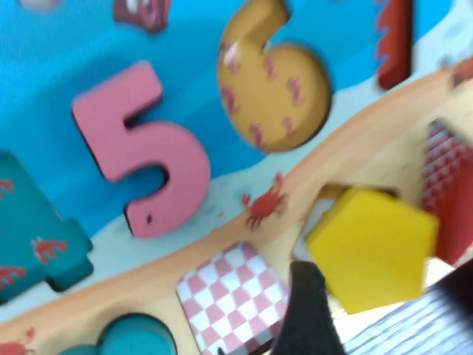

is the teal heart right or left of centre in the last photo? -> left
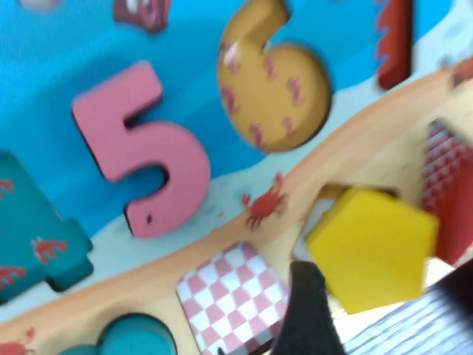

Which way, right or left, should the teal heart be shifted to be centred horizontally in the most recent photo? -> right
